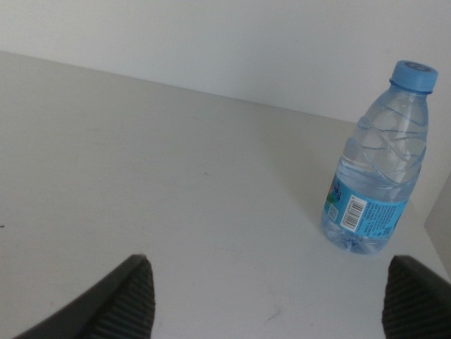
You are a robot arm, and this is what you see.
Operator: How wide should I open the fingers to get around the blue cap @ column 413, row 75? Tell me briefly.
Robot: Approximately 3 centimetres.
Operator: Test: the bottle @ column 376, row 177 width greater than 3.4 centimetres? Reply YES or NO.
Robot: YES
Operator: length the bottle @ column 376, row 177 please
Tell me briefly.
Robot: Roughly 17 centimetres at its longest.
